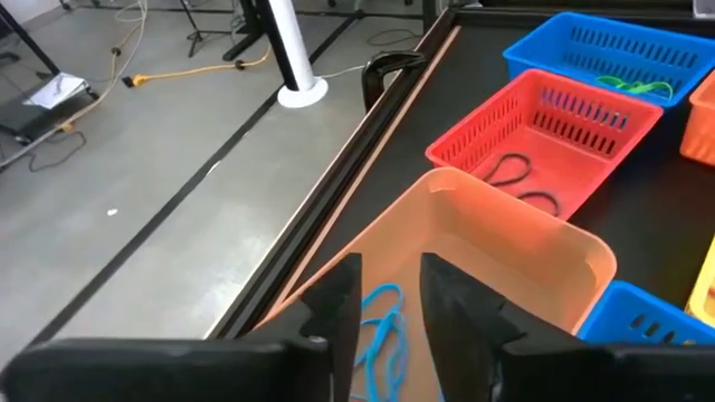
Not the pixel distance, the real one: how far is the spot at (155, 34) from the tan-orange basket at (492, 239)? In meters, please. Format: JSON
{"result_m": 3.455}
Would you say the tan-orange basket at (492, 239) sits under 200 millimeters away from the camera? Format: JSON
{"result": false}
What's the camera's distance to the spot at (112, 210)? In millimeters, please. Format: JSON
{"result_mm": 1623}
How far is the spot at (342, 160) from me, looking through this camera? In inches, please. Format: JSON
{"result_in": 14.1}
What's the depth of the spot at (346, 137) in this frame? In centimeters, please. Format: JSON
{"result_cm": 166.6}
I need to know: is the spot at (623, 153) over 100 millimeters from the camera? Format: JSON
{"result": true}
